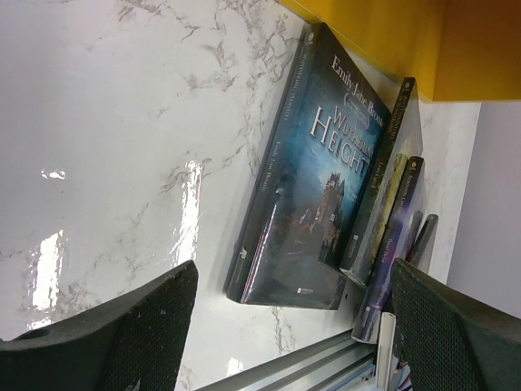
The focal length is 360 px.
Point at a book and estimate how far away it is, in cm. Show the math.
Position in the image: (329, 129)
Endpoints: (278, 305), (354, 64)
Span in pixels = √((354 − 278)² + (305 − 64)²) = 253 px
True span ≈ 21.3 cm
Distance from the camera = focal length × true span ÷ span in pixels = 360 × 21.3 ÷ 253 = 30.3 cm
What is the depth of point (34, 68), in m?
0.151
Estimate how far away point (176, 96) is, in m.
0.205
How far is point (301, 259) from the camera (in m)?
0.294
